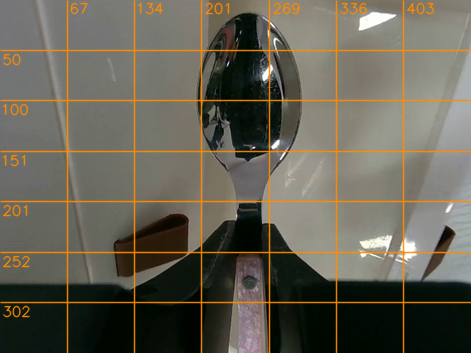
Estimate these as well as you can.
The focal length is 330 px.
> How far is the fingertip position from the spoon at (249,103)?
About 60 millimeters.
